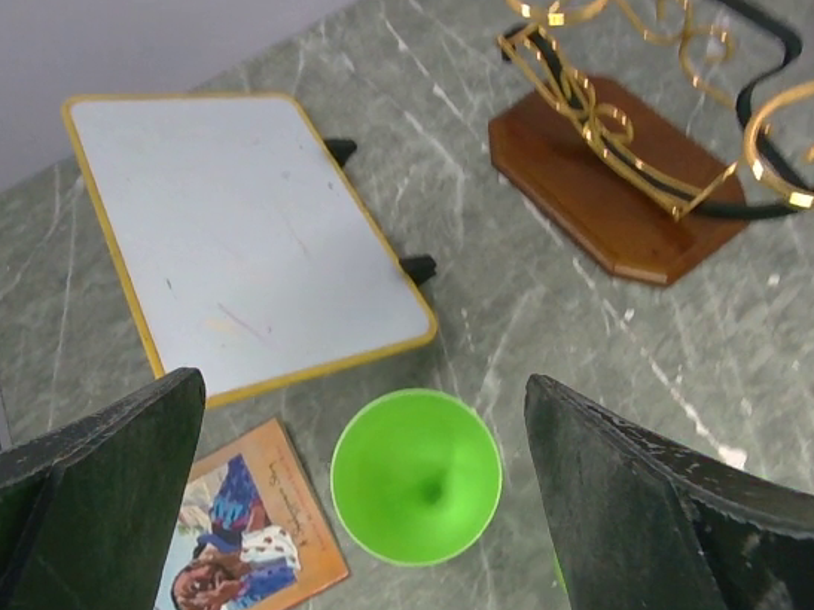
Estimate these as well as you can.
gripper advance to level with the whiteboard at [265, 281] ... 20.7 cm
gripper lateral delta to the whiteboard ... 7.8 cm to the left
